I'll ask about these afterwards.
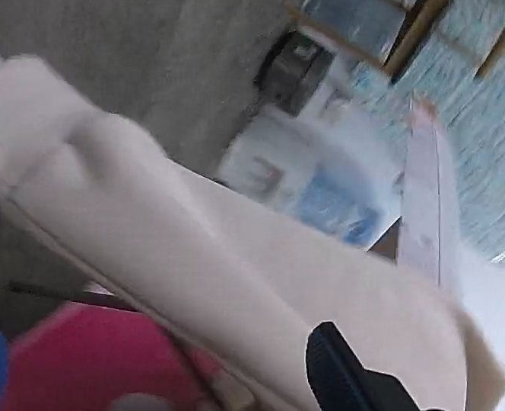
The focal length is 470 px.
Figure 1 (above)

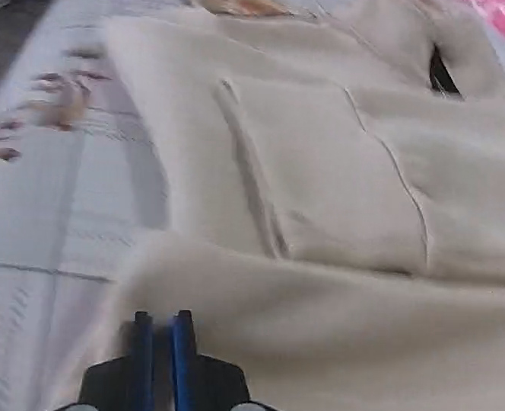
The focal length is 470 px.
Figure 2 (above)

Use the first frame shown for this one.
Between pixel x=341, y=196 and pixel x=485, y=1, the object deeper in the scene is pixel x=341, y=196.
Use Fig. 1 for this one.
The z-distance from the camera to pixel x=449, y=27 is 5.5 ft.
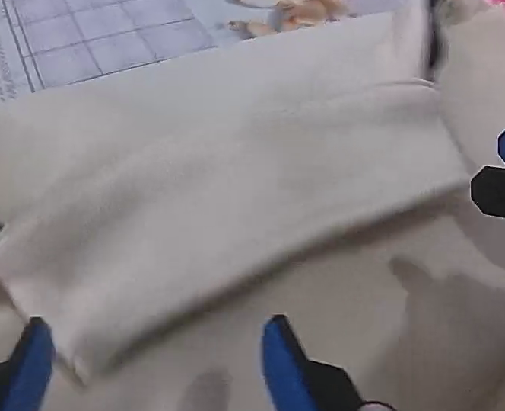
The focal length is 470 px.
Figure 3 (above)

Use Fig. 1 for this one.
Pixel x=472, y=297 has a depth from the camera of 7.4 ft.
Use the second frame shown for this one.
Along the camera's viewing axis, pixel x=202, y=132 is 0.6 ft out.
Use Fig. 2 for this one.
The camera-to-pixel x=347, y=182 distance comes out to 0.6 ft.
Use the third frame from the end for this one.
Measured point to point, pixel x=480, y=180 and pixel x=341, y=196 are 2.2 ft apart.
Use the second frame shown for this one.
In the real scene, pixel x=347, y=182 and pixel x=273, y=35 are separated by 0.5 ft, point to point.
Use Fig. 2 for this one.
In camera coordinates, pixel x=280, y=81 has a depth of 0.8 ft.
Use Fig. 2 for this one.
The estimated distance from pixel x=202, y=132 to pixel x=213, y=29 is 0.4 ft.
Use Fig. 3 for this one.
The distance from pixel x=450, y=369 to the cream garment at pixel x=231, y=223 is 0.3 ft.
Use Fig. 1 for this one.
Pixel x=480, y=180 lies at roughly 6.5 ft from the camera.
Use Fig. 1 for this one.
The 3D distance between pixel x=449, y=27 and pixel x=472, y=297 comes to 4.4 ft.
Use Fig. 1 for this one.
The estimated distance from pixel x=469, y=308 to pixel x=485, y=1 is 5.0 ft.
